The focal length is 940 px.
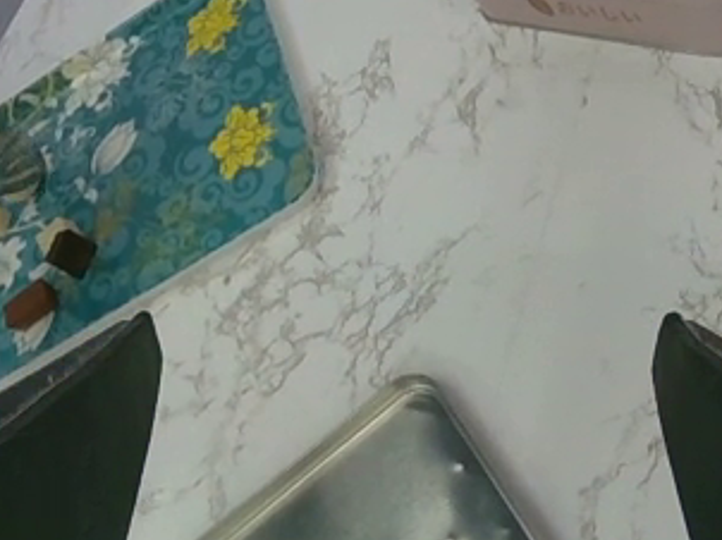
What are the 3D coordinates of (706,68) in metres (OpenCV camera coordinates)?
(0.188, -0.110, 0.491)

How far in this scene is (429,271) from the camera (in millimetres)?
522

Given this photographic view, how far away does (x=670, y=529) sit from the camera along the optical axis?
15.86 inches

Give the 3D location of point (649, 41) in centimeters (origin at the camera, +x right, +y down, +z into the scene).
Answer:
(16.2, -12.9, 51.1)

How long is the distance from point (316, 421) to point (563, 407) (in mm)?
139

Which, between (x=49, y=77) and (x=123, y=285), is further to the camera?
(x=49, y=77)

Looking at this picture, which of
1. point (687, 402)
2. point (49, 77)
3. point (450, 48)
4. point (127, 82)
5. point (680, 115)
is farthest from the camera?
point (49, 77)

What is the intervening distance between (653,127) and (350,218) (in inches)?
7.34

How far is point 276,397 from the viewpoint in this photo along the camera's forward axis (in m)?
0.537

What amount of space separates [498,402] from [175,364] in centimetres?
21.8

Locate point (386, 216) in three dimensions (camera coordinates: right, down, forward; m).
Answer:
(0.015, -0.032, 0.555)

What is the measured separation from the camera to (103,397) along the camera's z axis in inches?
5.03

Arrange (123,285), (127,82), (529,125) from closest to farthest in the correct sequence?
(529,125) → (123,285) → (127,82)

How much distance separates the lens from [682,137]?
0.481 metres

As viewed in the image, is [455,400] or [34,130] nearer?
[455,400]

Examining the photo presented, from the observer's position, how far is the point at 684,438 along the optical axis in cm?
13.2

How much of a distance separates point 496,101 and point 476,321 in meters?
0.141

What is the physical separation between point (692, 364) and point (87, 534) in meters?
0.083

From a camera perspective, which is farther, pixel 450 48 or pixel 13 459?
pixel 450 48

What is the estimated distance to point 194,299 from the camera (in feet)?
1.975

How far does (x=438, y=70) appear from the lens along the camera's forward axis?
586mm

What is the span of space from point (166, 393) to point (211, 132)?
189 mm

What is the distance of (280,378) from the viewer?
0.542 meters
